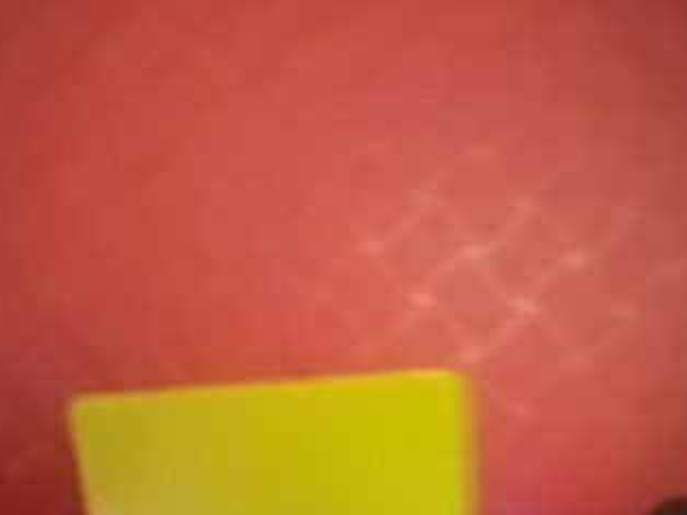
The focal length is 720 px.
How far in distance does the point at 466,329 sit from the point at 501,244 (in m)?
0.012

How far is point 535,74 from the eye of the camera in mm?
100

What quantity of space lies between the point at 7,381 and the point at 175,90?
46 millimetres

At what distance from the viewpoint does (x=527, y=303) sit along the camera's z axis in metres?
0.095

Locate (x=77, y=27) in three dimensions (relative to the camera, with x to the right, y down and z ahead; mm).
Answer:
(-37, -32, 104)

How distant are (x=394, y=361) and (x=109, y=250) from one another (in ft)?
0.136

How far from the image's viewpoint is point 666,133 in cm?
9.8

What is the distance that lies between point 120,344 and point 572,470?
0.063m

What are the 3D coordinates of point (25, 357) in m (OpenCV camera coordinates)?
(-0.043, 0.013, 0.097)

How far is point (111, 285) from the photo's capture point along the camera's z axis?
0.321ft

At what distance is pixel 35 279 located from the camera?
99 millimetres

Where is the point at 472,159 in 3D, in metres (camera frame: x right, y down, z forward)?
(0.017, -0.013, 0.099)

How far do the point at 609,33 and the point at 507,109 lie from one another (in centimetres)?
1.8

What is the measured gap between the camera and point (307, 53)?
0.102 m

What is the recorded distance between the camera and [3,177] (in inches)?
3.98

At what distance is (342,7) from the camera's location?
0.339 ft

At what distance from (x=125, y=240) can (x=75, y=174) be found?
0.012m

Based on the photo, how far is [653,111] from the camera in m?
0.099
